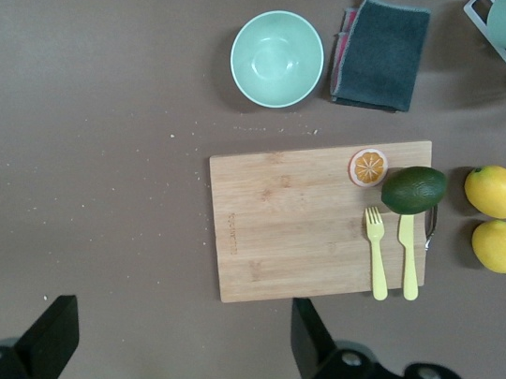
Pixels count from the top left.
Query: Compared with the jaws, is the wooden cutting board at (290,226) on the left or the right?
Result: Right.
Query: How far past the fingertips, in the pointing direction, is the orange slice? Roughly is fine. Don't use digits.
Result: Thirty-seven centimetres.
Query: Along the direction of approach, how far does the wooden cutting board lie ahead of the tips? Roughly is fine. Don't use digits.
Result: Thirty-nine centimetres.
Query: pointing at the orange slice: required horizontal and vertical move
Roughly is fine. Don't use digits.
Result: Right by twenty-five centimetres, up by three centimetres.
